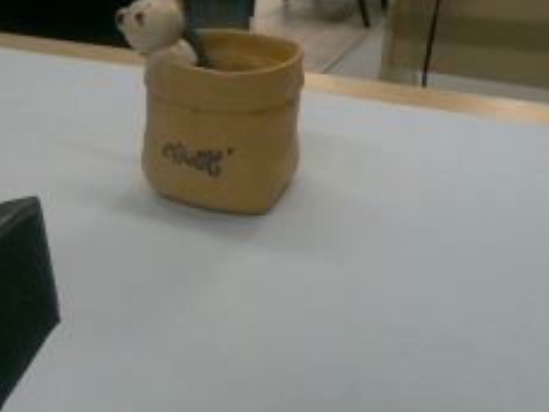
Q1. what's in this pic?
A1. A tan sack-shaped pot with a small bear figure on its rim sits on a pale table, with part of a dark object at the left edge.

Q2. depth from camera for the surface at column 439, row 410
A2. 17.3 cm.

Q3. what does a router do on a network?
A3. It forwards data packets between different networks, such as a home network and the internet.

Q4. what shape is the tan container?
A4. It's shaped like a little open sack with a folded-over rim and a squarish, rounded base.

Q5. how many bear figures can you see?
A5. There is one bear figure.

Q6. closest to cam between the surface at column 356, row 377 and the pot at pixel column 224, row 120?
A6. The surface at column 356, row 377.

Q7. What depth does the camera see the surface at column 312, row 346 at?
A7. 19.8 cm.

